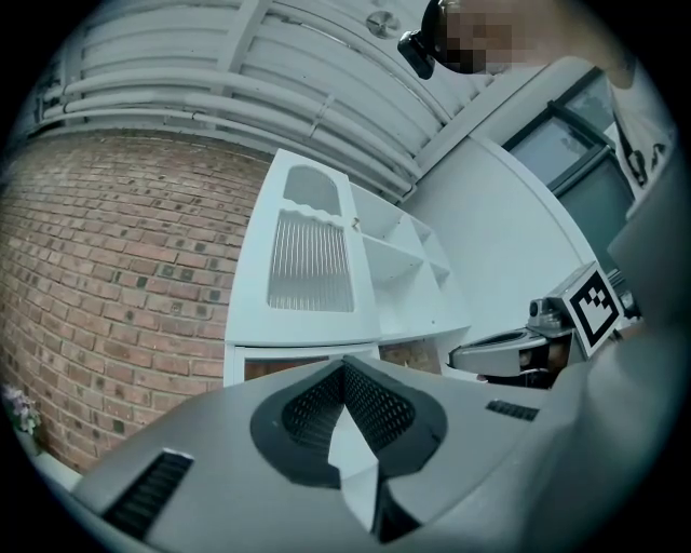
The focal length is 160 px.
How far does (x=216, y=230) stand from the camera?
0.553 meters

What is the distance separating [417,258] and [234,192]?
0.941m

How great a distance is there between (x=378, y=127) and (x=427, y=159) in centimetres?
55.8

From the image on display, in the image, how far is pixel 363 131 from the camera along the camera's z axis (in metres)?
0.899

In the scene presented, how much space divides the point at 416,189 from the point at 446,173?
33.2cm

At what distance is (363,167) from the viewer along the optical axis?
121.9 cm

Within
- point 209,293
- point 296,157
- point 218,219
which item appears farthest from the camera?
point 218,219

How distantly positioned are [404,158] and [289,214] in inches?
48.51

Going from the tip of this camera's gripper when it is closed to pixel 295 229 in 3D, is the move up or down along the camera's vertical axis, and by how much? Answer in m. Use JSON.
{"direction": "up", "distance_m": 0.163}

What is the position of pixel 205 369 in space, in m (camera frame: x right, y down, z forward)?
(-0.415, 0.278, 0.352)

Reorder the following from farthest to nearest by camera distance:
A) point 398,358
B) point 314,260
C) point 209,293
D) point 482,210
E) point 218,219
point 482,210, point 398,358, point 218,219, point 209,293, point 314,260

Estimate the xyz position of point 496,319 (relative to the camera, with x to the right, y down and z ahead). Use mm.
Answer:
(964, 279, 811)

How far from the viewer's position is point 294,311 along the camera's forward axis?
0.273m

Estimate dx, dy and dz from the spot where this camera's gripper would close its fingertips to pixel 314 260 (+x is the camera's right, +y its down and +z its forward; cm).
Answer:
(-7.7, -8.7, 24.4)

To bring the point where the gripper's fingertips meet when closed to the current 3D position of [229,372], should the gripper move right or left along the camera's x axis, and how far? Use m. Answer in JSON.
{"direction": "left", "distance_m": 0.179}

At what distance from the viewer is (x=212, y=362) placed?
0.373m

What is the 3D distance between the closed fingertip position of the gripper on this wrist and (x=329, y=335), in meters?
0.188

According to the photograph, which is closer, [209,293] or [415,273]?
[209,293]

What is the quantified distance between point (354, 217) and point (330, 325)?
351mm

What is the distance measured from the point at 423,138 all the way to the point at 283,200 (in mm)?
1758

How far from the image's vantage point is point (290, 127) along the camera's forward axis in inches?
32.06

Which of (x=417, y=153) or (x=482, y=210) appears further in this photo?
(x=417, y=153)

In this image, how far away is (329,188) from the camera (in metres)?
0.535

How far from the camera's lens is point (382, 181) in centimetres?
135.2

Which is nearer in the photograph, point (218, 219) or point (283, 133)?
point (218, 219)

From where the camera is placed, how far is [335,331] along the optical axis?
0.969 feet

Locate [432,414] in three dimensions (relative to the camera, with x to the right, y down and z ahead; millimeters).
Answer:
(29, 47, 41)
